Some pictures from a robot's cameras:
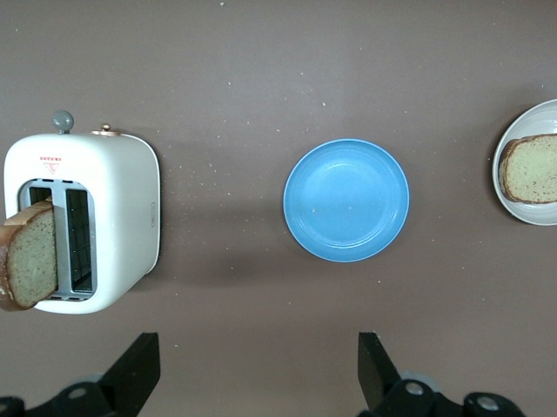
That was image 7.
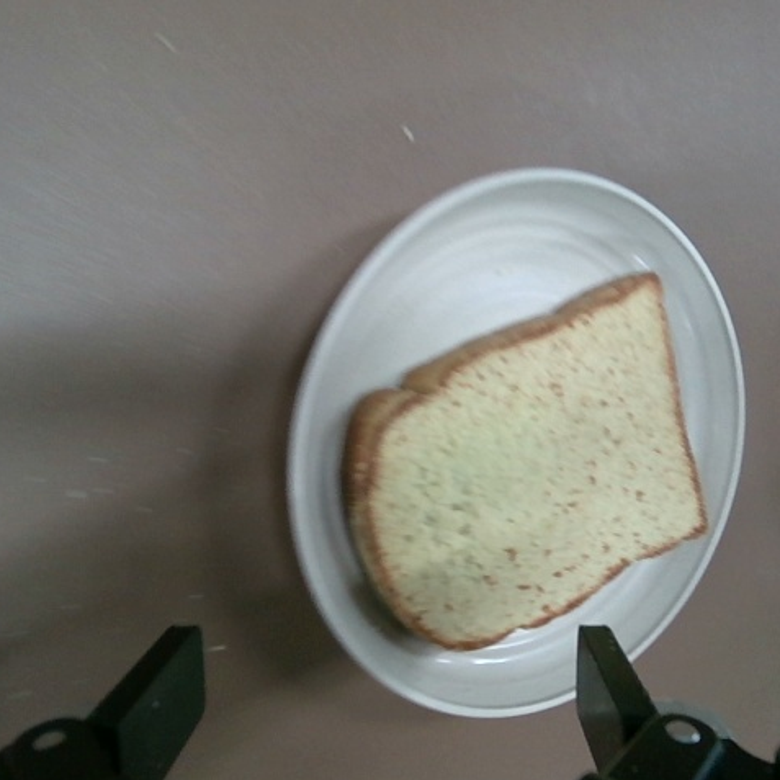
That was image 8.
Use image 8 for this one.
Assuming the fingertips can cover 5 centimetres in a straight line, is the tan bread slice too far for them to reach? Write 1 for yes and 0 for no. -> 1
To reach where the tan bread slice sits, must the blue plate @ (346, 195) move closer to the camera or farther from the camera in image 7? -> Closer.
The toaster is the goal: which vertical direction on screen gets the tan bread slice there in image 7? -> Up.
